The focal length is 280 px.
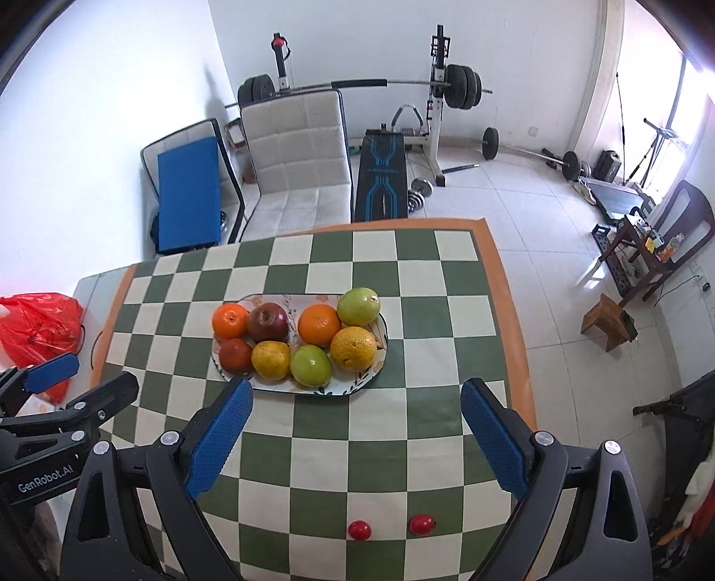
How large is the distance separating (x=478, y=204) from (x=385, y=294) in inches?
59.22

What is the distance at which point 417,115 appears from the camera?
164.1cm

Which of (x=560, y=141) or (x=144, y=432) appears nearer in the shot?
(x=144, y=432)

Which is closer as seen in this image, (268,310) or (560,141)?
(268,310)

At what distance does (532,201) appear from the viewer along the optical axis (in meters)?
1.61

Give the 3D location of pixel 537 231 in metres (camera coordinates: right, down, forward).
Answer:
(1.181, -0.464, 1.454)

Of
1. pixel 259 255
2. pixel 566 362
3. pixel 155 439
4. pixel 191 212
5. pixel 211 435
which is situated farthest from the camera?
pixel 566 362

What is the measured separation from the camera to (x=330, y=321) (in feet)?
1.24

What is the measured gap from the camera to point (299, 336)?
1.376 ft

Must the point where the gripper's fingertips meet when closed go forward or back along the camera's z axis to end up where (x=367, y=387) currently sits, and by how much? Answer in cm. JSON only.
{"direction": "forward", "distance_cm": 25.1}

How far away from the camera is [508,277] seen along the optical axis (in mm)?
1296

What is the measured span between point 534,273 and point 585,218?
97.2 cm

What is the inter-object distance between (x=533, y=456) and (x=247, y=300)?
17.58 inches

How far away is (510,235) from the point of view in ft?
4.73

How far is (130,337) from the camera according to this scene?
44.7cm

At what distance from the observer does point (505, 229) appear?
1.47 metres

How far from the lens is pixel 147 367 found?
0.41 m

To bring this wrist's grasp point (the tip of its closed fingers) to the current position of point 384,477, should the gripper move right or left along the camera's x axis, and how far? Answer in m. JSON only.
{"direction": "right", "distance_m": 0.039}

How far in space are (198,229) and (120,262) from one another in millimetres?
369

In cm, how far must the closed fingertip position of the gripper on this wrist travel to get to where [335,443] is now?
26.6

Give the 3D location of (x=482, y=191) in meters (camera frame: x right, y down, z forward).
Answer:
(0.884, -0.774, 1.657)

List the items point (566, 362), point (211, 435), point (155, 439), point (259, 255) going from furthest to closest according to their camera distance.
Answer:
point (566, 362), point (259, 255), point (155, 439), point (211, 435)

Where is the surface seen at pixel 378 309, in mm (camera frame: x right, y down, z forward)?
(32, 7, 375)

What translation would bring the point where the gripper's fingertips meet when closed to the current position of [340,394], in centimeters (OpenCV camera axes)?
(-2.0, 8.4, 22.1)

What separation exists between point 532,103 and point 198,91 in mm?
2498

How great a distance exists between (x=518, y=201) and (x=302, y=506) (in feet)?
6.74

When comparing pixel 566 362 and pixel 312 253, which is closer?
pixel 312 253
